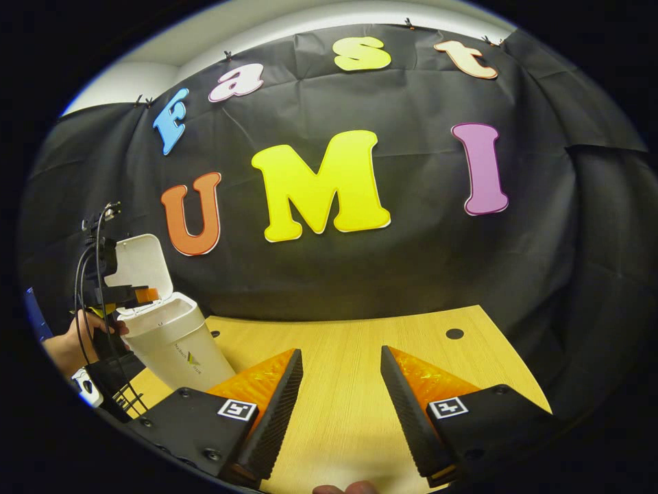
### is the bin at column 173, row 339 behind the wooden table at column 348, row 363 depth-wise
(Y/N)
N

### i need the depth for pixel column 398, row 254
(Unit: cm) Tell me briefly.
Pixel column 398, row 254 appears at a camera distance of 59.0cm.

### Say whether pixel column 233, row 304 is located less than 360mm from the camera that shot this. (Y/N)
N

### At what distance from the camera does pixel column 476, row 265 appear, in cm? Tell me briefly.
The camera is separated from pixel column 476, row 265 by 56.6cm.

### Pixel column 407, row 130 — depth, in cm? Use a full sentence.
Pixel column 407, row 130 has a depth from the camera of 49.2cm.

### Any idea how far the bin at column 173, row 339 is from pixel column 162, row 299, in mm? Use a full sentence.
The vector from the bin at column 173, row 339 to pixel column 162, row 299 has a length of 217mm.

